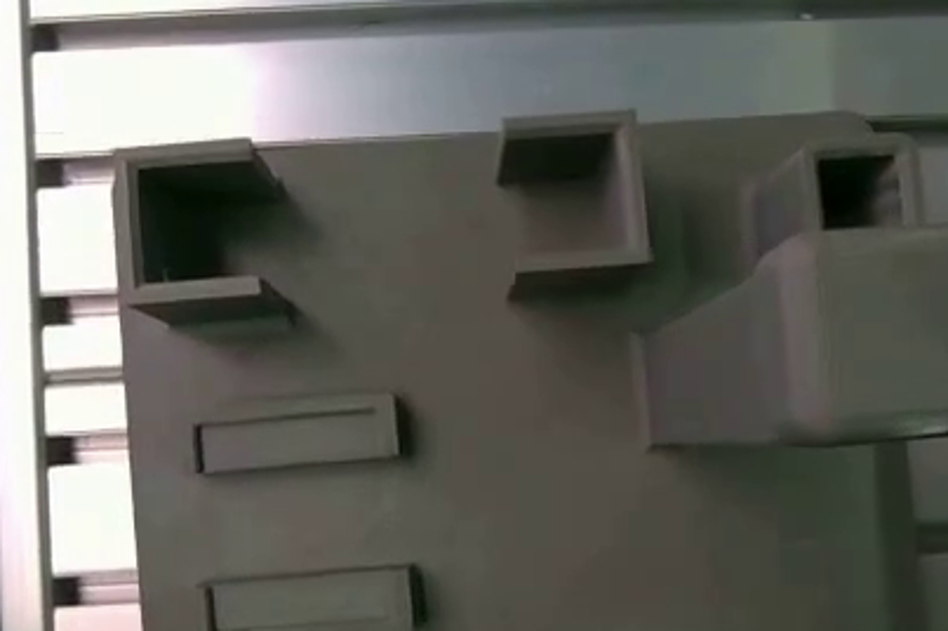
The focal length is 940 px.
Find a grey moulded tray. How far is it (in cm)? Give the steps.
Position in the image: (434, 516)
Endpoints: (134, 512), (907, 484)
Apparent size = sqrt((907 - 134)^2 + (512 - 484)^2) = 774 px
Real size ≈ 21.8 cm
Depth = focal length * real size / apparent size = 940 * 21.8 / 774 = 26.5 cm
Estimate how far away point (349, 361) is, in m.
0.259
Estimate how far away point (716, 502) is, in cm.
26.1
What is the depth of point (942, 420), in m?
0.123
